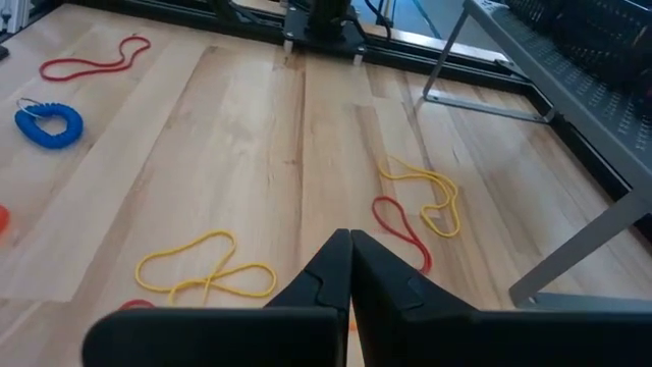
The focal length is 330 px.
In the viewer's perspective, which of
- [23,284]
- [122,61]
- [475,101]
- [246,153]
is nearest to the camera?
[23,284]

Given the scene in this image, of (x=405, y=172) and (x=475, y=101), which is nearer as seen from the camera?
(x=405, y=172)

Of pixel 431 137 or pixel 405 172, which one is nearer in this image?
pixel 405 172

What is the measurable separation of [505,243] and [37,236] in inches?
14.83

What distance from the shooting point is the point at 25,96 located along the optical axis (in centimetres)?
30.8

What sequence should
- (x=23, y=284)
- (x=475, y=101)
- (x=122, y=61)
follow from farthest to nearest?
1. (x=475, y=101)
2. (x=122, y=61)
3. (x=23, y=284)

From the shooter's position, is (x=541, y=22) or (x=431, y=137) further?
(x=431, y=137)

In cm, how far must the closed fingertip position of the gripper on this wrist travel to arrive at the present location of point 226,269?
15.2

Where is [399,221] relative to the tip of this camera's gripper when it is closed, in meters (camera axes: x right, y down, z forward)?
(0.060, 0.014, 0.191)

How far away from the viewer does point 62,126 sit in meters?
0.29

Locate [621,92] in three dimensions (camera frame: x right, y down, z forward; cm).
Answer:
(23.2, -7.2, 25.4)

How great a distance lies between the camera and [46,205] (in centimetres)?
23.6

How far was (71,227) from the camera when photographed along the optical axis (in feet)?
0.75

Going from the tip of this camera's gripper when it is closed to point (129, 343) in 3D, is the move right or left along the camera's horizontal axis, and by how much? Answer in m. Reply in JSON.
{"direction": "left", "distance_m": 0.030}

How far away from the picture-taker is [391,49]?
55.2cm

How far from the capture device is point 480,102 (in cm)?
51.2

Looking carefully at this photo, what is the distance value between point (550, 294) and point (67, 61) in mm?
533

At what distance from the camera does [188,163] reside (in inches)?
11.57

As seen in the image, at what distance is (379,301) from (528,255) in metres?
0.30

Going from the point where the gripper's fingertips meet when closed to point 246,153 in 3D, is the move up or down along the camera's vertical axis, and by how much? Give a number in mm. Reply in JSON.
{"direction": "up", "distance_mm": 49}

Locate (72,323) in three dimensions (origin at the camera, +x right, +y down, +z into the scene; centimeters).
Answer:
(-14.5, 8.0, 18.9)

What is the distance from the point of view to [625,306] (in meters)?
0.29

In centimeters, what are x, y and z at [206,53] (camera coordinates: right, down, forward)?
(-15.4, -17.4, 43.5)

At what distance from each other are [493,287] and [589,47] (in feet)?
0.71

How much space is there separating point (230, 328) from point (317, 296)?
1.20 inches

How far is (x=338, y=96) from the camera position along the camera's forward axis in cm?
43.1

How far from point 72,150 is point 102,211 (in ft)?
0.25
